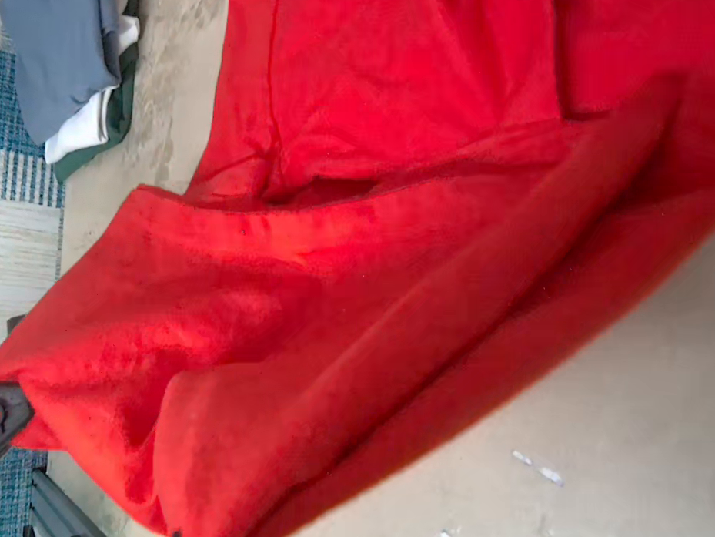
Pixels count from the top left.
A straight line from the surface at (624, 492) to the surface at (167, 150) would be 36.8 cm long.
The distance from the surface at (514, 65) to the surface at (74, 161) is 56.0 cm.
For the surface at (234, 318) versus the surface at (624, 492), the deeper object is the surface at (234, 318).
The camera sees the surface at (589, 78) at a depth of 18.7 cm.
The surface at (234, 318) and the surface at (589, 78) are 14.7 cm apart.
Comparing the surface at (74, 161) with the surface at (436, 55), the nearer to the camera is the surface at (436, 55).
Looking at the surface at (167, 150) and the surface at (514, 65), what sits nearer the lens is the surface at (514, 65).
